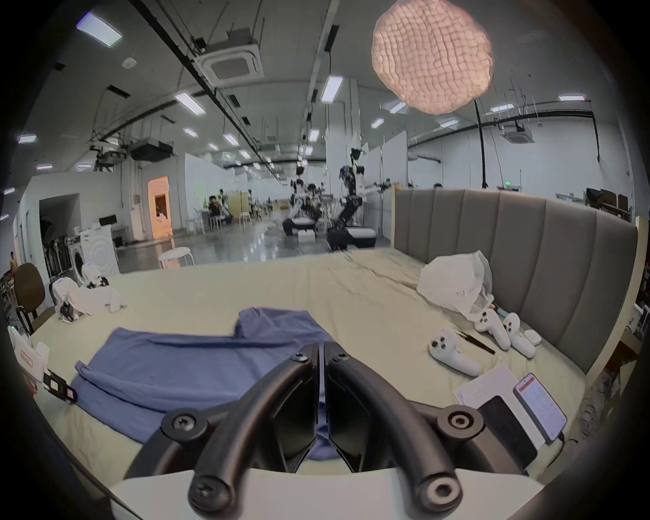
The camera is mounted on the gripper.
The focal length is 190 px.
In this photo, of the spot at (203, 182) and the spot at (304, 305), the more distant one is the spot at (203, 182).
Compared with the spot at (172, 313), the spot at (189, 283) is farther from the lens by 0.22 m.
The direct distance between the spot at (304, 305) and the spot at (289, 124) works out to 8.06 m.
Of the spot at (289, 124) and the spot at (247, 241), nearest the camera position is the spot at (247, 241).
The distance between the lens and the spot at (261, 131) is 6.28 m.
Straight-line distance, the spot at (203, 182) to the spot at (247, 241): 4.24 m.
